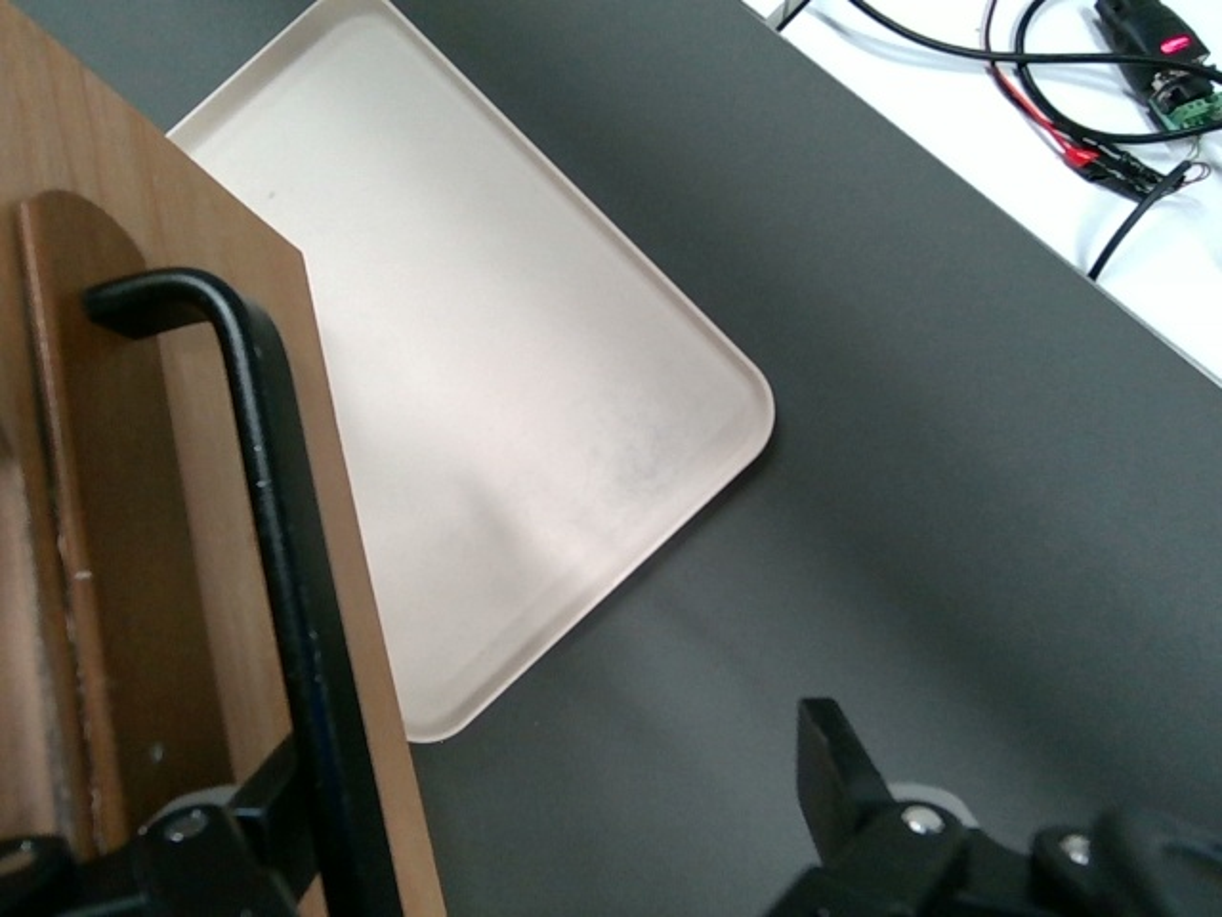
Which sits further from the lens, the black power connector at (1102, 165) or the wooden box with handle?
the black power connector

